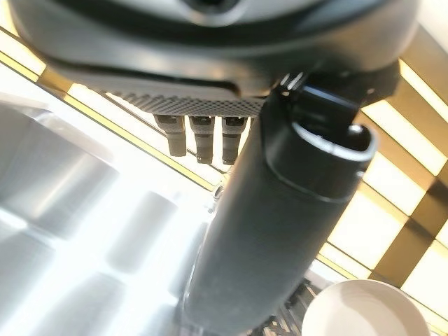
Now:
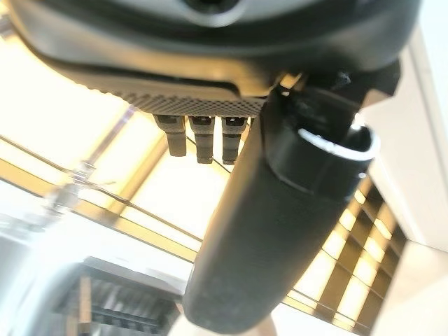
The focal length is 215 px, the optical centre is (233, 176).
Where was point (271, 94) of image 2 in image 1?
on the gripper
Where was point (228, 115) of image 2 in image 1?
on the gripper
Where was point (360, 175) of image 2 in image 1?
on the gripper
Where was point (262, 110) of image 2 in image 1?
on the gripper
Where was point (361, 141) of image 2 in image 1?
on the gripper
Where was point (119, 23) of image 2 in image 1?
on the gripper
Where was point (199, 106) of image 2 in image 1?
on the gripper
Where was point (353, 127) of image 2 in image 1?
on the gripper
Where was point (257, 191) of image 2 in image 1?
on the gripper
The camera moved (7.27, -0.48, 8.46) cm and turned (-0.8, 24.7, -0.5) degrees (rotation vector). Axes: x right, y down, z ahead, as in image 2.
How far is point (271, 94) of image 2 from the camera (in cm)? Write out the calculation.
Match in image 1: it moves with the camera, so can't triangulate
Depth ≈ 6.1 cm
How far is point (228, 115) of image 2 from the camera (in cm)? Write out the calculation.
Match in image 1: it moves with the camera, so can't triangulate
Depth ≈ 8.3 cm
